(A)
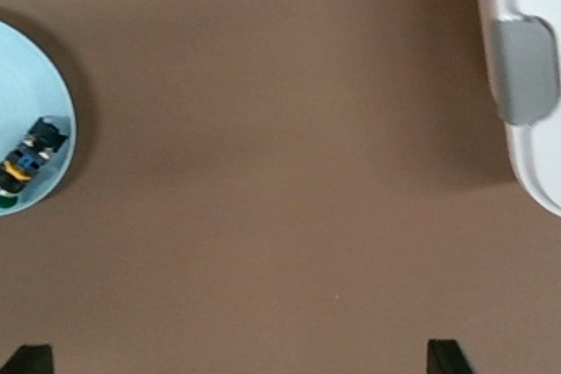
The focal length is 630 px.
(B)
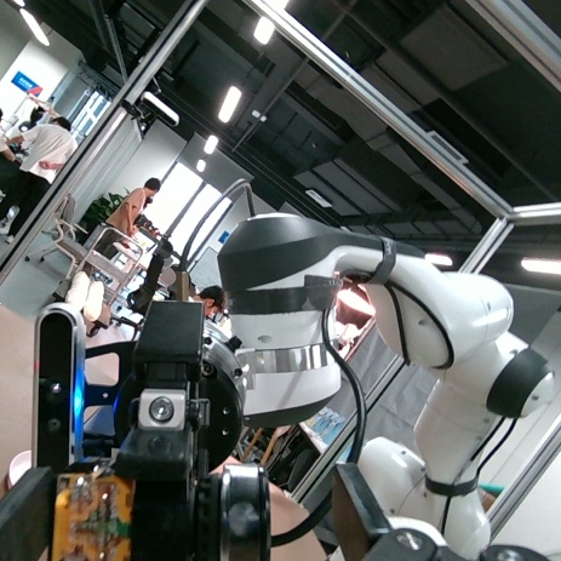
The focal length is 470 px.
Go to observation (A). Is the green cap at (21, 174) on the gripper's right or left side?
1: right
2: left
2: left
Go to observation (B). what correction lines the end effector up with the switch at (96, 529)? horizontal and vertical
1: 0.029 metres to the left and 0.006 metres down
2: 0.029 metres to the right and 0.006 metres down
1: 0.029 metres to the left and 0.006 metres down
